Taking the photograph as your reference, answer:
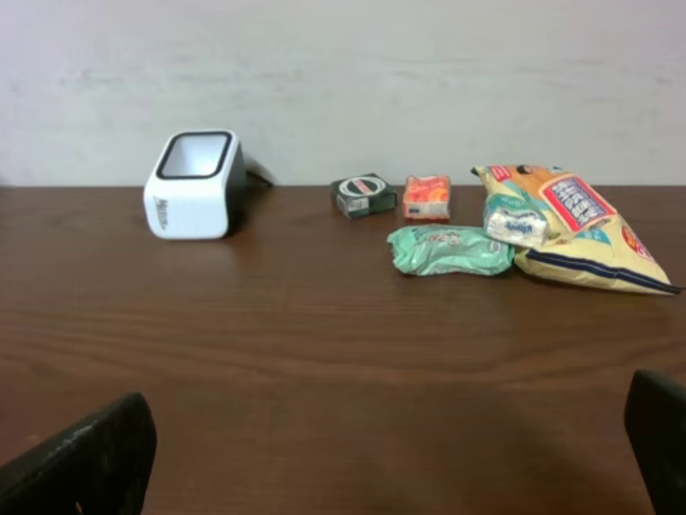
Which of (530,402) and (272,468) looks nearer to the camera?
(272,468)

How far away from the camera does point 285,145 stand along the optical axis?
59.6cm

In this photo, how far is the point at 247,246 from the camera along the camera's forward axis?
496 millimetres

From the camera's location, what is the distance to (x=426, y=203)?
19.17 inches

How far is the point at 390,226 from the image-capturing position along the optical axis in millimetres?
511

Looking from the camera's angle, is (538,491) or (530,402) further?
(530,402)

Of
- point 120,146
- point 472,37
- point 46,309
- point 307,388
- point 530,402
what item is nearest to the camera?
point 530,402

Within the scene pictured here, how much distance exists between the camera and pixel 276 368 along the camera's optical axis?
341 mm

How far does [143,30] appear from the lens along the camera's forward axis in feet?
1.809

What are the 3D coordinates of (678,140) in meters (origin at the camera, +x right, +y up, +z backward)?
(0.401, 0.140, -0.521)

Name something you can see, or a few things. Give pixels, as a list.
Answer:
- distant packets (553, 215)

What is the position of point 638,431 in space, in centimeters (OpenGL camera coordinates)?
(5.6, -3.3, -8.3)

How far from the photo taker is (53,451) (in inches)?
2.87

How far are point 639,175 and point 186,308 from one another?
1.784ft

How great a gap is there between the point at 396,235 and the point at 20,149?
0.554 meters

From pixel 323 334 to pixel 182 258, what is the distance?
0.650 ft

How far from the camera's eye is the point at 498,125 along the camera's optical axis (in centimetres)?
54.0

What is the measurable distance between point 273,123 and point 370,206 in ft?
0.568
